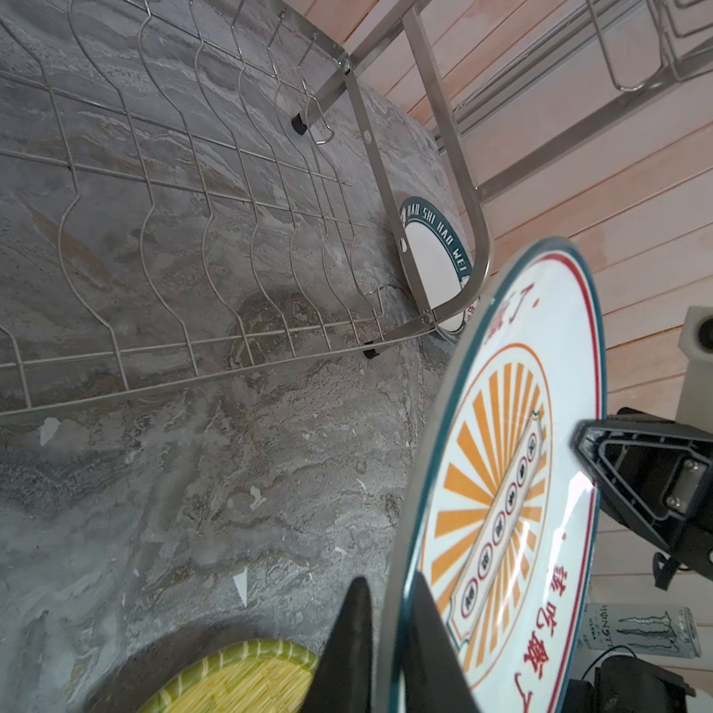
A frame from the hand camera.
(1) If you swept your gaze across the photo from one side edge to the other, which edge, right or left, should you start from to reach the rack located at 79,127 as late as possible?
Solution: right
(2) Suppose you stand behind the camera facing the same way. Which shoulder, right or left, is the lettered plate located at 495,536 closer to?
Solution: right
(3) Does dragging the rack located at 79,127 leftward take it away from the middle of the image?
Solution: yes
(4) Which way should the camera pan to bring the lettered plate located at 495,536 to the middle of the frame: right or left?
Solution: right
